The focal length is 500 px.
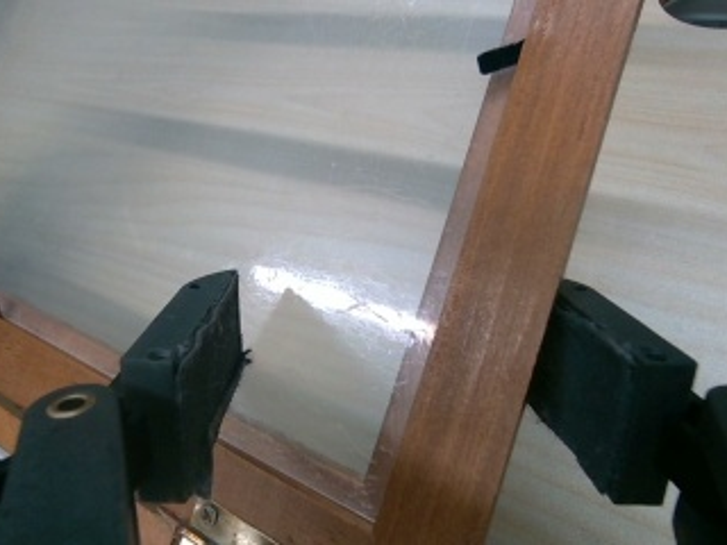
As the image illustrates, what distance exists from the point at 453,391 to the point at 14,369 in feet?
0.356

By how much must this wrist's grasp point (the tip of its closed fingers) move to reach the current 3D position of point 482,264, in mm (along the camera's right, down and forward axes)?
(16, -8, -29)

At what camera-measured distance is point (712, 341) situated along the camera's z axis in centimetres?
14.0

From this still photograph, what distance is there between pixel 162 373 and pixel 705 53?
0.724ft

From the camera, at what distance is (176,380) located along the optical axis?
0.219 feet

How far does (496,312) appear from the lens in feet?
0.273

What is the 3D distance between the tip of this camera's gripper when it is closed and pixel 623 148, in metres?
0.121

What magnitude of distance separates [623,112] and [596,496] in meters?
0.135

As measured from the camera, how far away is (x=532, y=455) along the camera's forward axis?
0.448 ft

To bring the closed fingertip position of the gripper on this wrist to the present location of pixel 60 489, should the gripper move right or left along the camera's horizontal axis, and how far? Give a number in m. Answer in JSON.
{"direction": "left", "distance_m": 0.034}

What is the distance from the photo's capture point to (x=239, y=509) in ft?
0.278

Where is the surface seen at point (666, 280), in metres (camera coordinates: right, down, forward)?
(0.091, 0.002, 0.151)

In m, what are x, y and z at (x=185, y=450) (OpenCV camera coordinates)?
(-0.026, 0.026, 0.069)

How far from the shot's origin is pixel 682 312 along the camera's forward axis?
14.6 cm

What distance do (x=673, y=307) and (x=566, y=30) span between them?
0.096 m

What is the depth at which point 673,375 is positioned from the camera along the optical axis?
0.213 ft

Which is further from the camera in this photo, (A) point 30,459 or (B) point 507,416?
(B) point 507,416

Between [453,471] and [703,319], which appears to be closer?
[453,471]

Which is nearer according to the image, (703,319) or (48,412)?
(48,412)

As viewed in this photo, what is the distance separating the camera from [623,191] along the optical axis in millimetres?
169

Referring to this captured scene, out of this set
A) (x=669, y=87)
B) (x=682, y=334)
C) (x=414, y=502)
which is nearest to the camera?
(x=414, y=502)

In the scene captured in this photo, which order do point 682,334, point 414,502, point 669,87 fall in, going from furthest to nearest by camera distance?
point 669,87 → point 682,334 → point 414,502

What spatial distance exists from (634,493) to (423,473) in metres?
0.030

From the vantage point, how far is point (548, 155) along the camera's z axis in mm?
83

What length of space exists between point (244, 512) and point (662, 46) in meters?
0.220

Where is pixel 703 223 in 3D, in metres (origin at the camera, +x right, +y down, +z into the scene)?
(0.105, -0.015, 0.157)

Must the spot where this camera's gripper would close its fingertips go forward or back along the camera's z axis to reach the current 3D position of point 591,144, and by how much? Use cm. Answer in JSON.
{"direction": "back", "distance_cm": 3.0}
